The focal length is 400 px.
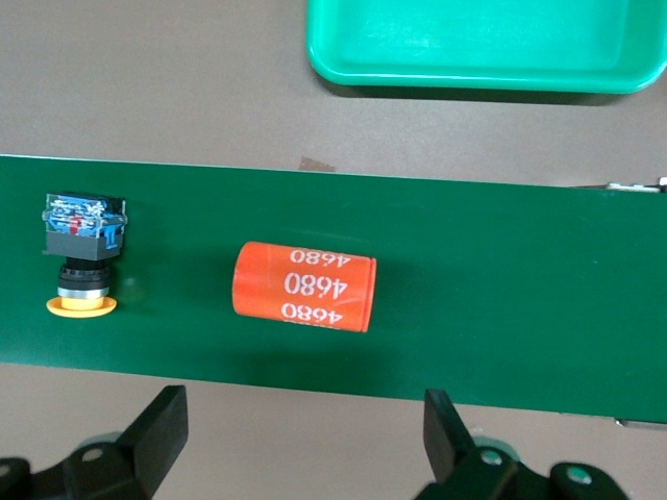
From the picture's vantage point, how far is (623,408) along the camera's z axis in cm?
26.5

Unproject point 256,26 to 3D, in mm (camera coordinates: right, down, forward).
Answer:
(-62, -177, 314)

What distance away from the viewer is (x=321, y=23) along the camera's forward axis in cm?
29.1

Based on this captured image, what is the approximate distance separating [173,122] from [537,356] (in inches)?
12.82

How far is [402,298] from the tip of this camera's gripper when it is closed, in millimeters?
119

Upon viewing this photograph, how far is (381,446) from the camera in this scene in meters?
0.36

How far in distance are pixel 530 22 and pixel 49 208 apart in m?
0.36

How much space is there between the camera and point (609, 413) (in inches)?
10.47

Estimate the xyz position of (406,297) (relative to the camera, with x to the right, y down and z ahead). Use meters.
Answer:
(0.046, 0.030, 0.265)

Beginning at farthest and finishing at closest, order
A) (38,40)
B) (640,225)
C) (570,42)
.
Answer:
1. (38,40)
2. (570,42)
3. (640,225)

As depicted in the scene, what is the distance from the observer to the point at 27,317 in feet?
0.93

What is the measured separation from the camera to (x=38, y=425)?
38.0cm

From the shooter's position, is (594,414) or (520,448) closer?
(594,414)

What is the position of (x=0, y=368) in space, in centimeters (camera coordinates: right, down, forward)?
(-31.3, 10.9, 37.3)

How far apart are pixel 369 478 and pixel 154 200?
30.1 centimetres

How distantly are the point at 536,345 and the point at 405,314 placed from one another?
88 mm

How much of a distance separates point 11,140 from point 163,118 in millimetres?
136

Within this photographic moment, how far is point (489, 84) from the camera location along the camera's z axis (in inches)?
11.23

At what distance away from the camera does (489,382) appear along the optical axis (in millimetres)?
268

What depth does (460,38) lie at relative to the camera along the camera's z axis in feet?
0.99

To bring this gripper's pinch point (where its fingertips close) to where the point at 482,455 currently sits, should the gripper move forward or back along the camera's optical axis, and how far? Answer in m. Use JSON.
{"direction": "back", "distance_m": 0.060}

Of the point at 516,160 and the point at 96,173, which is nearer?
the point at 96,173

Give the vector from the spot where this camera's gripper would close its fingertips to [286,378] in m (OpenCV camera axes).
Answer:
(-0.024, 0.028, 0.114)

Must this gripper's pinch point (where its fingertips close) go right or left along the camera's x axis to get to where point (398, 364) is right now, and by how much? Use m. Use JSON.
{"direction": "right", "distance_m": 0.053}

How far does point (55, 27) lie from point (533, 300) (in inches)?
16.53

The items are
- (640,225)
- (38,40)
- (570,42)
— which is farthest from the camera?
(38,40)

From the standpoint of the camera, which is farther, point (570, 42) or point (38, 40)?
point (38, 40)
